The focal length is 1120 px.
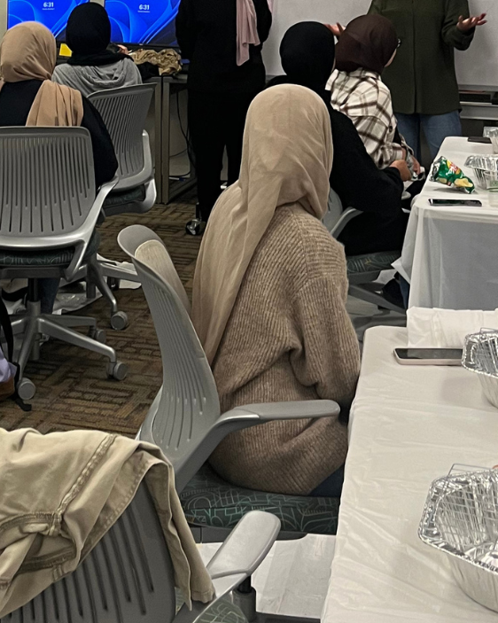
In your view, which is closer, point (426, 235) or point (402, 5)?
point (426, 235)

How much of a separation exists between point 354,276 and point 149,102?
1.20 metres

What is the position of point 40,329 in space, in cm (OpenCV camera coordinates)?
(-77, 6, 417)

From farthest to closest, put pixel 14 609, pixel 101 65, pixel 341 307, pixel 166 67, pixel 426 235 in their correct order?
pixel 166 67 → pixel 101 65 → pixel 426 235 → pixel 341 307 → pixel 14 609

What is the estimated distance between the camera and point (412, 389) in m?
1.89

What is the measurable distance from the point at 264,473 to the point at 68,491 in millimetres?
920

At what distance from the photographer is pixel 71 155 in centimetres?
362

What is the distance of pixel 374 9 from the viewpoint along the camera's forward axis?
540 centimetres

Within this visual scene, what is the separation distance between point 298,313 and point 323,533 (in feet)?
1.30

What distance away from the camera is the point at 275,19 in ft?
18.8

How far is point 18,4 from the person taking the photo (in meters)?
7.16

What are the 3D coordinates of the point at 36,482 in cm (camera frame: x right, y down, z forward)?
(-22, 18, 120)

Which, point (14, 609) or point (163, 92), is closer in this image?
point (14, 609)

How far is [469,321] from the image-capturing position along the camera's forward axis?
2.14 meters

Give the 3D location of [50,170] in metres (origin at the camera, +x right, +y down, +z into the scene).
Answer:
(-0.64, -0.46, 3.62)

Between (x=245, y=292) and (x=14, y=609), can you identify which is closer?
(x=14, y=609)

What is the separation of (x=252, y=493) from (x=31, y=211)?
186 cm

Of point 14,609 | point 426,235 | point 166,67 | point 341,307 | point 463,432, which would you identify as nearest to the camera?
point 14,609

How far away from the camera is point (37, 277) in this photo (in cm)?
388

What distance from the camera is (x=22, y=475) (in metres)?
1.19

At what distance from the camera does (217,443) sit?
2017 mm

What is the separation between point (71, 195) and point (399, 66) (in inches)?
87.2

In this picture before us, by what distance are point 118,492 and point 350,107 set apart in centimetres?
290
